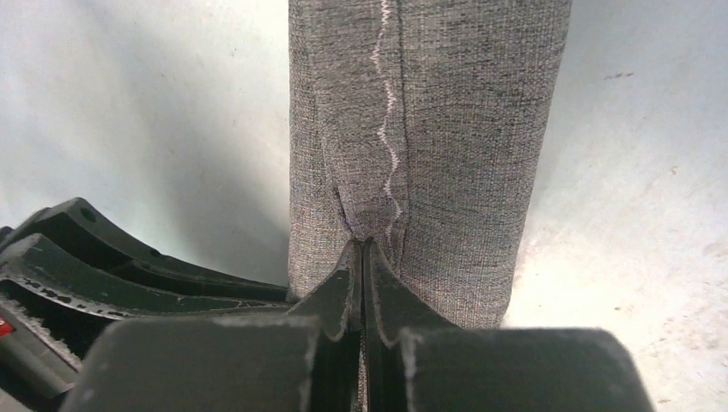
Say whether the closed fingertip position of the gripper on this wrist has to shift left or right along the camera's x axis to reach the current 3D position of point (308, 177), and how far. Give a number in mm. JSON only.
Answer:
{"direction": "left", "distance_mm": 21}

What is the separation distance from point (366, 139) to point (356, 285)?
49mm

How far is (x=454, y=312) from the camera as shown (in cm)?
14.5

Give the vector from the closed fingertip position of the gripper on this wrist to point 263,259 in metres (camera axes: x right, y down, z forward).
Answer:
(-0.052, 0.011, 0.044)

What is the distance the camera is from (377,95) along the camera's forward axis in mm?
115

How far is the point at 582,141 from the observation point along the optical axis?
0.419ft

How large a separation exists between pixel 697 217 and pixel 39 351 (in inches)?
8.70

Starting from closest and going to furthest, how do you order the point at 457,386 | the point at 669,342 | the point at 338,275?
the point at 457,386, the point at 338,275, the point at 669,342

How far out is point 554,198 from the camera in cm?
13.9

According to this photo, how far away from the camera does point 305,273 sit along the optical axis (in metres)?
0.161

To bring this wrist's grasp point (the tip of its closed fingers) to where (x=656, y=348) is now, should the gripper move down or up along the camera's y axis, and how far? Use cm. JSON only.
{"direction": "down", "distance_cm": 4.2}

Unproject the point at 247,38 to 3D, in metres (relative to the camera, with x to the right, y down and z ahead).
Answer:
(-0.048, -0.067, 0.146)

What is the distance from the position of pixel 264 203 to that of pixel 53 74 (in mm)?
125

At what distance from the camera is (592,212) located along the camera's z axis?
0.448 ft

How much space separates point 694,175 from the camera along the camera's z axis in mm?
122

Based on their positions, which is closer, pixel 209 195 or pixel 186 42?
pixel 186 42

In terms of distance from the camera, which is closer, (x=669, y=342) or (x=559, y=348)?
(x=559, y=348)

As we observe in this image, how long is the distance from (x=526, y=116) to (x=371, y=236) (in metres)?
0.067

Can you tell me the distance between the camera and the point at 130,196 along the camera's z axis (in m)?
0.202

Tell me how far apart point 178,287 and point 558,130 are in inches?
6.22

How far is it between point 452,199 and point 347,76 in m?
0.052

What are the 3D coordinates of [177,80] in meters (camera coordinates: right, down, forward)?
(-0.084, -0.056, 0.163)

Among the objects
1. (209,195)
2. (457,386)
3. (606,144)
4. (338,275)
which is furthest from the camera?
(209,195)

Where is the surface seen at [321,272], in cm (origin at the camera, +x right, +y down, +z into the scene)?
(-2.0, 2.8, 15.9)

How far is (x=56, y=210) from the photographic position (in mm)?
138

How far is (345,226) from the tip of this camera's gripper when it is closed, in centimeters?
1.3

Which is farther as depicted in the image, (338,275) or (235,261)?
(235,261)
